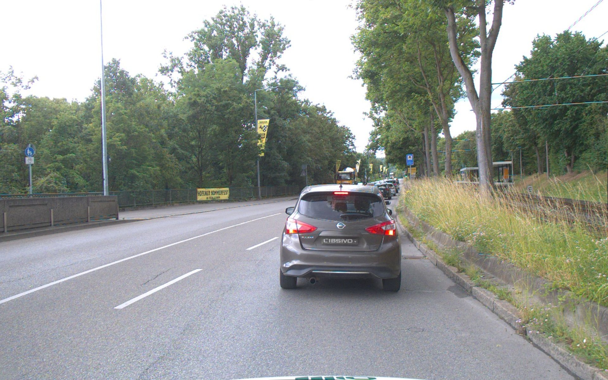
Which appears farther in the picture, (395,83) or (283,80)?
(283,80)

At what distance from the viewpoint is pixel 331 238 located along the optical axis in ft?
22.9

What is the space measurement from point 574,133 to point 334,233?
143 ft

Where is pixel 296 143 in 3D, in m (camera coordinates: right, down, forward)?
(-1.47, -4.98, 61.49)

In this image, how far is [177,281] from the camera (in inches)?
318

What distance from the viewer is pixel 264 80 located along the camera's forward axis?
67.8m

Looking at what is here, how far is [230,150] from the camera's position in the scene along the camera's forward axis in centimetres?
4663

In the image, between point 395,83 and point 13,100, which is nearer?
point 395,83

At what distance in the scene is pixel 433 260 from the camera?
34.3 feet

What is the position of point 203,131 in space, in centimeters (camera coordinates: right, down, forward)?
(-948, -472, 4584)

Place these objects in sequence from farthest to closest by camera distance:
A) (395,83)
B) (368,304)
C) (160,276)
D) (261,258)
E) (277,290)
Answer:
1. (395,83)
2. (261,258)
3. (160,276)
4. (277,290)
5. (368,304)

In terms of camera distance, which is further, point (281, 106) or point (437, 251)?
point (281, 106)

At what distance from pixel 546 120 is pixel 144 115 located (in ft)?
116

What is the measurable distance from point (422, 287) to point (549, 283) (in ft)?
7.54

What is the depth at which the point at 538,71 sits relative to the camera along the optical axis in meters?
46.5

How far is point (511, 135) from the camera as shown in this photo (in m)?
76.0

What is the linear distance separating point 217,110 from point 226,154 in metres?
3.89

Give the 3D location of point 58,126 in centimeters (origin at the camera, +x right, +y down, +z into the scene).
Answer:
(-1461, -335, 2979)

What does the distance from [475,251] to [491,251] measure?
0.80 metres

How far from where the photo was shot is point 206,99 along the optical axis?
151ft

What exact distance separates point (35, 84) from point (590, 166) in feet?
139

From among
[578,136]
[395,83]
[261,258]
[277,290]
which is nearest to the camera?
[277,290]

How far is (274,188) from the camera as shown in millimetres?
56152
